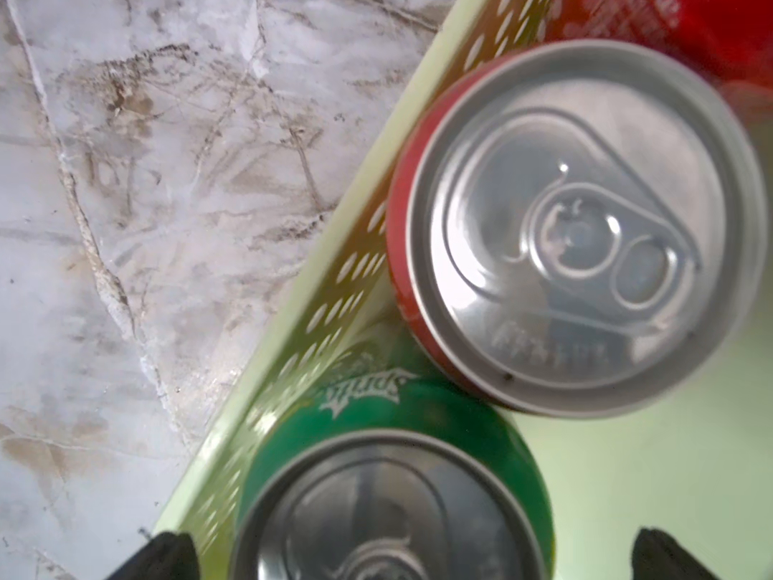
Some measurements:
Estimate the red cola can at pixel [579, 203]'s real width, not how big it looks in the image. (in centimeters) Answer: The red cola can at pixel [579, 203]: about 5.9 centimeters.
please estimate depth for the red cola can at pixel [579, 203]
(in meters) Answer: The camera is 0.076 meters from the red cola can at pixel [579, 203].
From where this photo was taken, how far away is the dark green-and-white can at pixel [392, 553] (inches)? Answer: Maybe 3.2 inches.
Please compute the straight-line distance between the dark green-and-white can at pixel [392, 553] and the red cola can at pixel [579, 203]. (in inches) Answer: Estimated: 2.5 inches.
